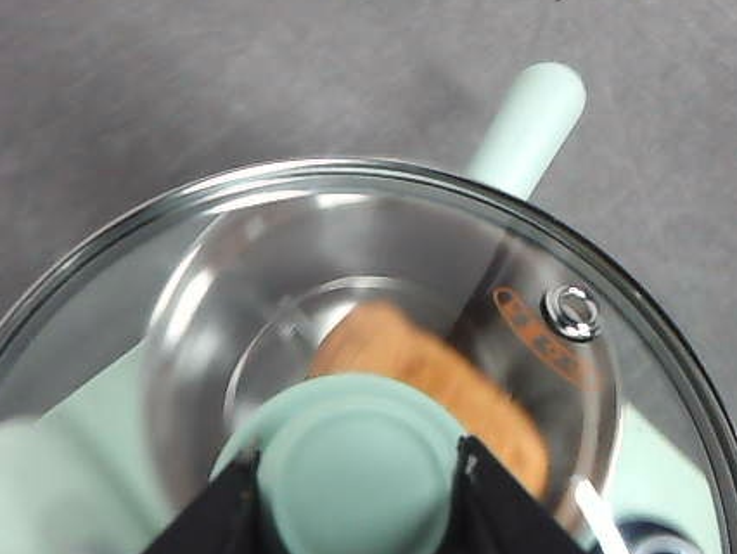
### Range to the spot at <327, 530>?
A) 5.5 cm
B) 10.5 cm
B)

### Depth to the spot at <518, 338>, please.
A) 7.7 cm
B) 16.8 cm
B)

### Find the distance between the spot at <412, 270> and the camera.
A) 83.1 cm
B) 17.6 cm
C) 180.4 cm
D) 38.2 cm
B)

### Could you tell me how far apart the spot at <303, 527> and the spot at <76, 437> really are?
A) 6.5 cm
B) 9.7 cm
B)

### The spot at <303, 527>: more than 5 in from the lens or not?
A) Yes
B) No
B)

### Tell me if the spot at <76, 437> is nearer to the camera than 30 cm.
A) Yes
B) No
A)

